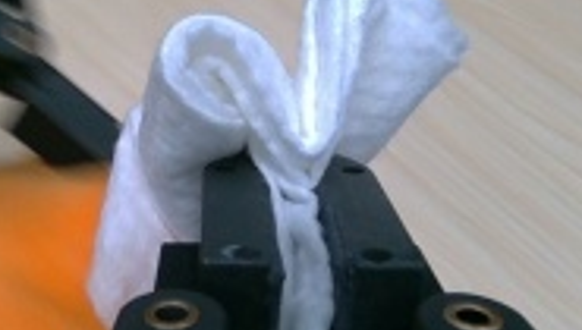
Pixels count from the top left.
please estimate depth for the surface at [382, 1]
Looks like 106mm.
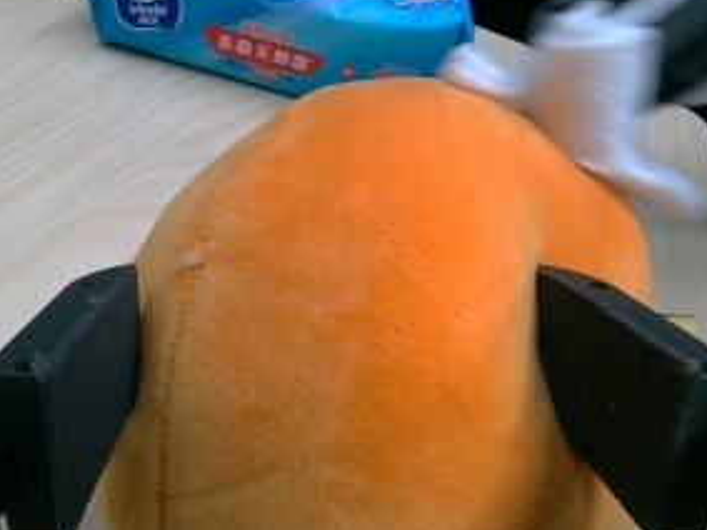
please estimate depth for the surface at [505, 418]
Looks like 79mm.
